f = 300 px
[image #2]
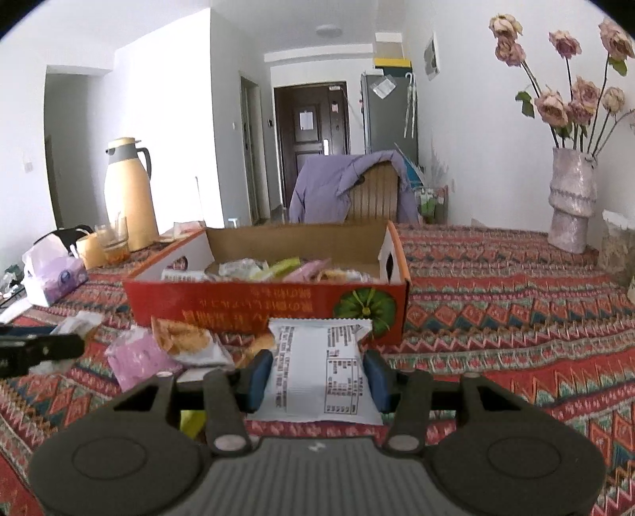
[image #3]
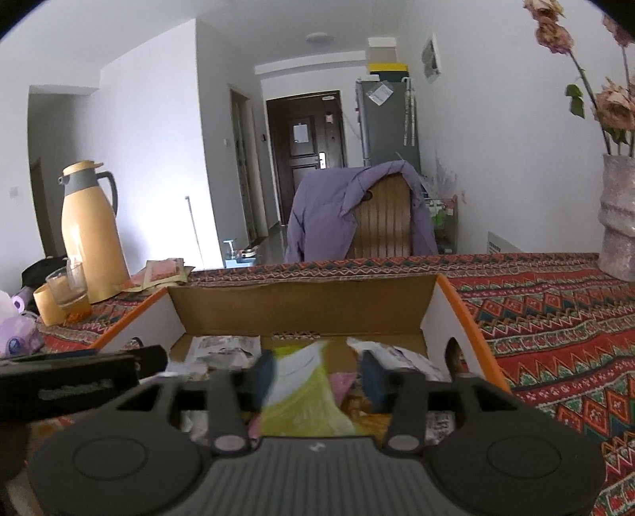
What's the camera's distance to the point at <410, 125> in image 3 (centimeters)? Maybe 248.6 centimetres.
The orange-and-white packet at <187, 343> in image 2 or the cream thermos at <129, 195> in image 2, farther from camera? The cream thermos is farther.
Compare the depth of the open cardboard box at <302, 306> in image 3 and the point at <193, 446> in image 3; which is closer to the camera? The point at <193, 446> in image 3 is the nearer one.
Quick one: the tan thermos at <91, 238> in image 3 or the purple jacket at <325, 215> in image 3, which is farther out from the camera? The purple jacket sits farther back.
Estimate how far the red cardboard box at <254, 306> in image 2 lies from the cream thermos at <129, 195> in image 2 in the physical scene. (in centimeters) Close to 60.2 centimetres.
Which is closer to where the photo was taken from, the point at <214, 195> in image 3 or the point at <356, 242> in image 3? It looks like the point at <356, 242> in image 3 is nearer.
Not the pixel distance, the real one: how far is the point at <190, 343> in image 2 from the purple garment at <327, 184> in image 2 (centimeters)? Close to 109.3 centimetres.
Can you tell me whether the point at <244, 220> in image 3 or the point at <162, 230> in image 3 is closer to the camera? The point at <162, 230> in image 3, it seems.
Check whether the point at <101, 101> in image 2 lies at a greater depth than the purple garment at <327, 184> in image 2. Yes
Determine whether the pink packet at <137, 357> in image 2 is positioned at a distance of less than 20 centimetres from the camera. No
